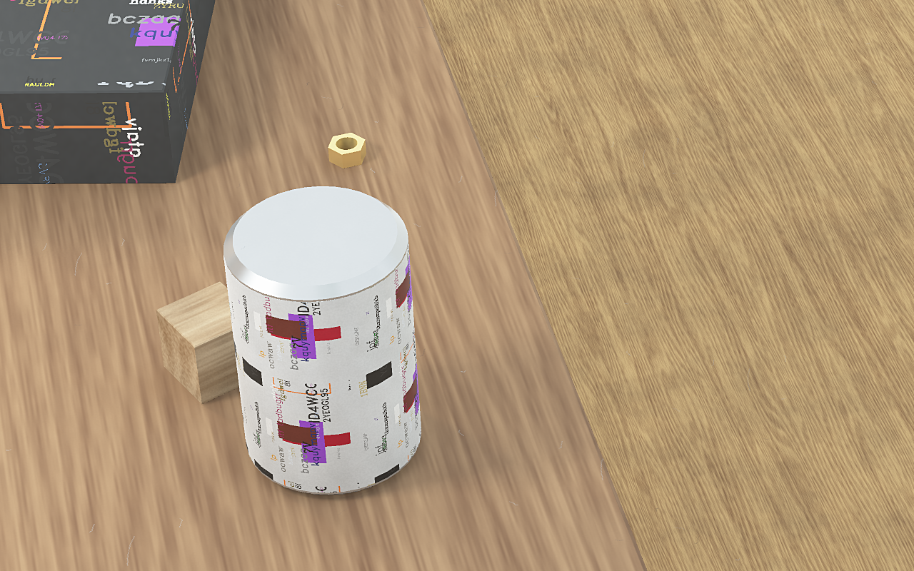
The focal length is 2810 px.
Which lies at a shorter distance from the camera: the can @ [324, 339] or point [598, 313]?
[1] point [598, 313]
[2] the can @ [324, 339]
2
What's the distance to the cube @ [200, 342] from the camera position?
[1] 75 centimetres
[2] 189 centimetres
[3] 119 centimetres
3
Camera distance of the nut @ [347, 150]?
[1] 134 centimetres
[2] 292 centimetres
1
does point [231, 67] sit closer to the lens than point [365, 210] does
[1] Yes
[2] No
2
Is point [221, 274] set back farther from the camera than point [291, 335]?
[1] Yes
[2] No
1
